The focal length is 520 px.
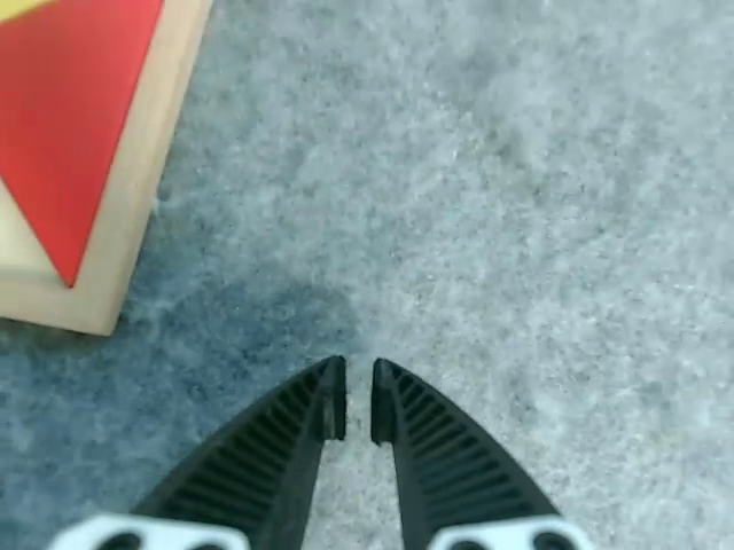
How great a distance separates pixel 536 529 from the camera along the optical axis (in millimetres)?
74

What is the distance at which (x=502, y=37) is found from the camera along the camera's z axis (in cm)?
16.2

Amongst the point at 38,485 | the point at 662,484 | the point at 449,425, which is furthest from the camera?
the point at 662,484

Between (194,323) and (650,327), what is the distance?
128mm

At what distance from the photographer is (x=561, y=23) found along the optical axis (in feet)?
0.543

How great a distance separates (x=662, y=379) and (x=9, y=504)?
17.2 cm

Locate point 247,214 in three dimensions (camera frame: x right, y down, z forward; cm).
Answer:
(-3.6, -1.6, 14.1)

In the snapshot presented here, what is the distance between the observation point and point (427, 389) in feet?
0.367

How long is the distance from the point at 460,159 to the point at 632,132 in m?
0.057

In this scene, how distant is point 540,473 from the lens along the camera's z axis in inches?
5.52

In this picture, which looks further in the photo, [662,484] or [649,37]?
[649,37]

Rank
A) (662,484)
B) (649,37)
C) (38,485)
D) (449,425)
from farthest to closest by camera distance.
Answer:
(649,37), (662,484), (38,485), (449,425)

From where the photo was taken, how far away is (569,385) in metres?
0.145

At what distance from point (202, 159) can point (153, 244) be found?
2.7 centimetres

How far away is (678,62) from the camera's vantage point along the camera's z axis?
6.65 inches

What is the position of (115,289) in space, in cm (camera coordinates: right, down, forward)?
(-6.4, 0.3, 12.6)

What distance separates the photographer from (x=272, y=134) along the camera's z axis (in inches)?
5.74

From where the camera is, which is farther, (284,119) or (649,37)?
(649,37)

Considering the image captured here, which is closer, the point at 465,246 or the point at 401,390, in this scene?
the point at 401,390

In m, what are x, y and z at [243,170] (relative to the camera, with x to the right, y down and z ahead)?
(-0.038, -0.029, 0.143)

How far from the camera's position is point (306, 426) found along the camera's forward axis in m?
0.099

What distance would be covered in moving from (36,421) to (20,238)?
45 mm

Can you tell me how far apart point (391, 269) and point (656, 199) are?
8.5cm
